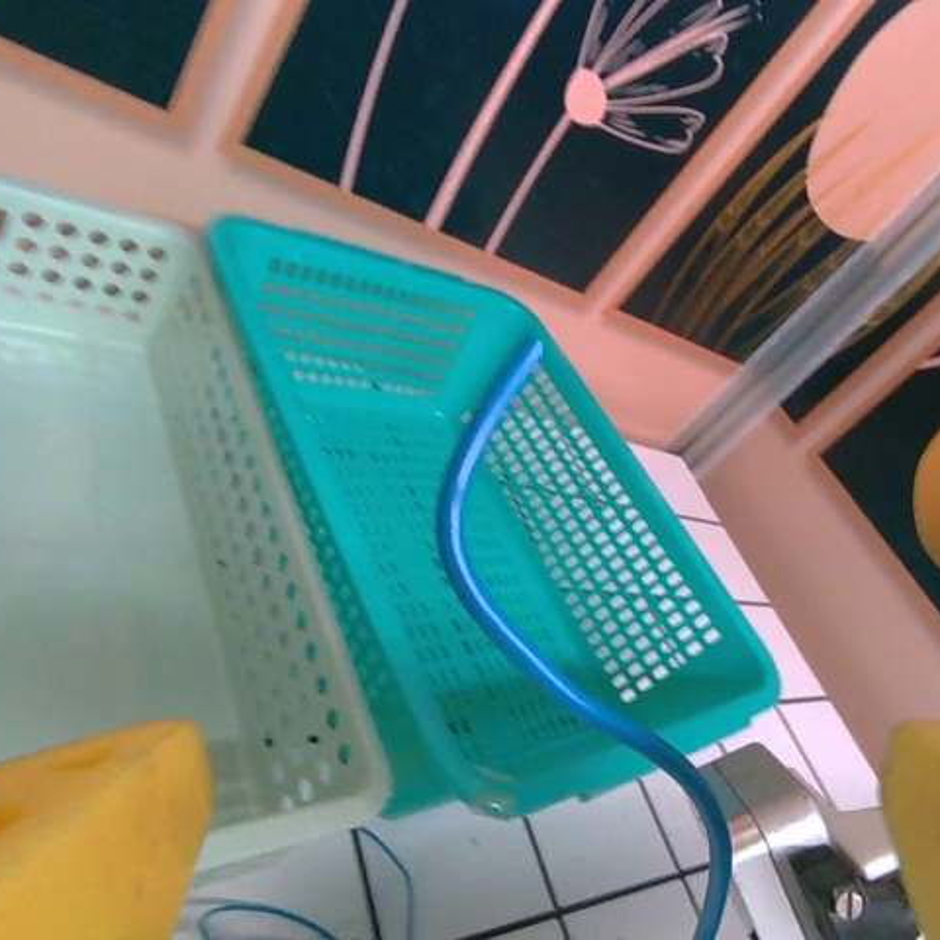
| side offset from the fingertips to the white basket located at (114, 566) (mm) | left: 198 |
| the white basket approach depth from fingertips (mm) | 232 |
